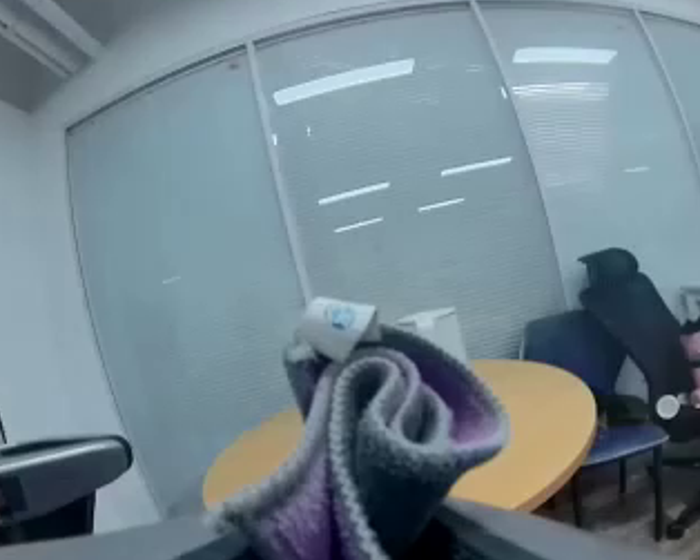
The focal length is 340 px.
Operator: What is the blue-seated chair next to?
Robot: The round table.
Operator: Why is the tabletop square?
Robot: It isn't; it's rounded.
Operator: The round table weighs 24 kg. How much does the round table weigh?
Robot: The round table weighs 24 kg.
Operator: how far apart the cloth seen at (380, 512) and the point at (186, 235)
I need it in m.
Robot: about 1.52m
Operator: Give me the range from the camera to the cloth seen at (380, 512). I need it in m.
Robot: about 0.06m
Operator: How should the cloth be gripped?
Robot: Pinch a fold firmly.
